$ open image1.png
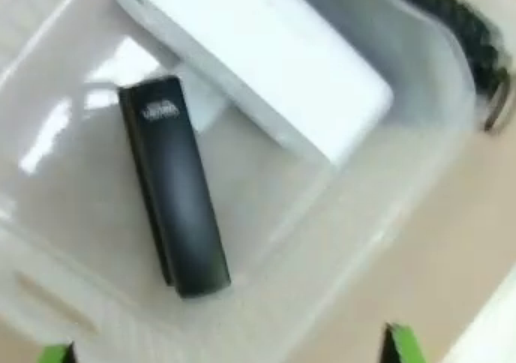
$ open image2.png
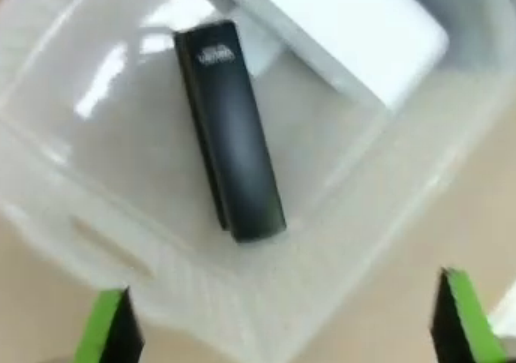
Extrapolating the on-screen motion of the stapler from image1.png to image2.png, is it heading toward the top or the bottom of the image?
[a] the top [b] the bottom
a
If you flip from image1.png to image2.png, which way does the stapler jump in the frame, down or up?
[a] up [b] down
a
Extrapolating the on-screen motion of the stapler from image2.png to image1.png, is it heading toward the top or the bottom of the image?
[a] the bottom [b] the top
a
